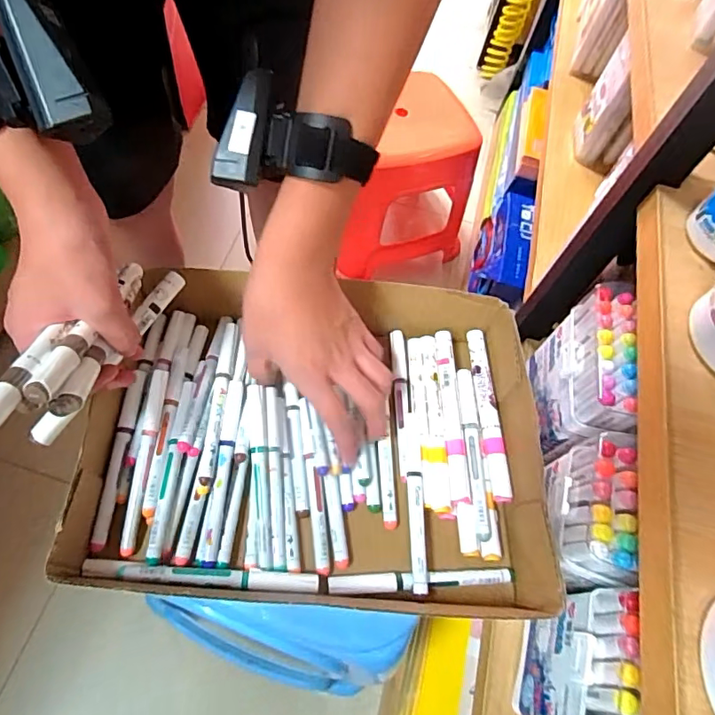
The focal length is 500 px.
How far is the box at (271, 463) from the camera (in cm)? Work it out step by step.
Edges: (50, 550), (563, 589)
Actual size parallel to the image plane: about 39.9 cm
Apparent size = sqrt((563 - 50)^2 + (589 - 550)^2) = 514 px
Distance from the camera = focal length * actual size / apparent size = 500 * 39.9 / 514 = 38.8 cm
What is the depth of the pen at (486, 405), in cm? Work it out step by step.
Edges: (473, 329), (503, 503)
Actual size parallel to the image plane: about 14.7 cm
Apparent size = sqrt((503 - 473)^2 + (503 - 329)^2) = 177 px
Distance from the camera = focal length * actual size / apparent size = 500 * 14.7 / 177 = 41.5 cm
